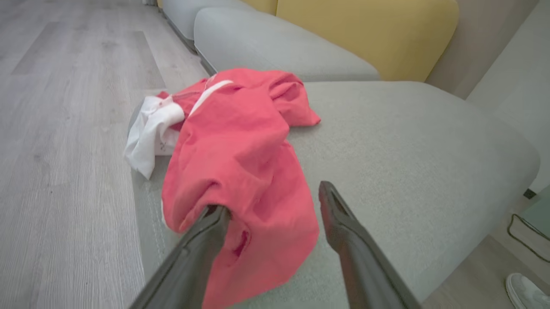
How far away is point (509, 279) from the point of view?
749mm

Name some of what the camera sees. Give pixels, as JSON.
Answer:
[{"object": "clothing", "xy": [231, 141]}]

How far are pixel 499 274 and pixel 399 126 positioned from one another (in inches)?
31.43

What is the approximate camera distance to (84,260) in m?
0.502

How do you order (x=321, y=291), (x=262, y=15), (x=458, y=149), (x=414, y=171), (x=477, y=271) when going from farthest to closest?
(x=262, y=15)
(x=477, y=271)
(x=458, y=149)
(x=414, y=171)
(x=321, y=291)

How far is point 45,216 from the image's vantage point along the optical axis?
22.21 inches

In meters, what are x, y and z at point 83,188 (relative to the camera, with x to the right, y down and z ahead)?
(-0.592, 0.105, 0.648)

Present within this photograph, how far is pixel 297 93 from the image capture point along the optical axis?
1.179ft

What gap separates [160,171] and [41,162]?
2.471 feet

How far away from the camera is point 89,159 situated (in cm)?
73.7

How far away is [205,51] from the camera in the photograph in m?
1.323

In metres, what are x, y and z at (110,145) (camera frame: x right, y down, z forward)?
(-0.624, -0.033, 0.803)

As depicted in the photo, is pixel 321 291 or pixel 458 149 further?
pixel 458 149

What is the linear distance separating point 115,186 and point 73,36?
1786 mm

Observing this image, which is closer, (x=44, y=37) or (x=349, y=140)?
(x=349, y=140)

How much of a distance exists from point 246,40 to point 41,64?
1303 millimetres

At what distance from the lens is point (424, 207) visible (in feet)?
0.987

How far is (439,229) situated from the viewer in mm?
280
